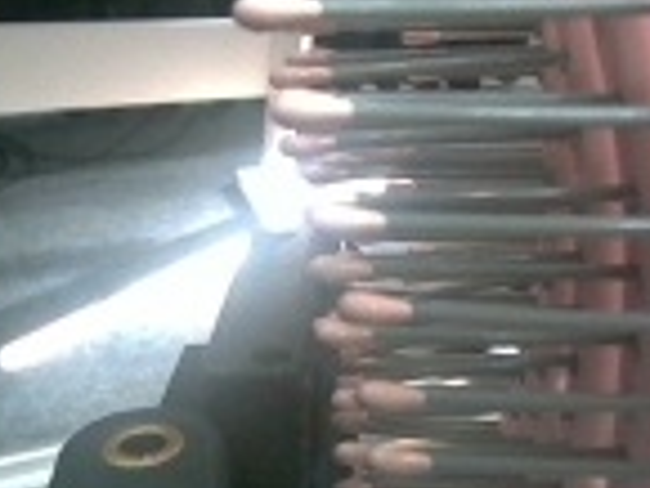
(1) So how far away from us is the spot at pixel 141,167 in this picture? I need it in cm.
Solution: Roughly 204.6 cm
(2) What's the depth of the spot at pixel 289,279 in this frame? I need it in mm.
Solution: Roughly 99 mm
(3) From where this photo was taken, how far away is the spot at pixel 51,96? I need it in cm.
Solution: Roughly 167.4 cm
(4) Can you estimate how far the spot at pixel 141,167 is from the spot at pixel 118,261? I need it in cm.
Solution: Roughly 35.0 cm
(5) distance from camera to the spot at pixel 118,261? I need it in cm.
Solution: Roughly 175.1 cm
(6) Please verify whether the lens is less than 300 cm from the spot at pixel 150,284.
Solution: Yep
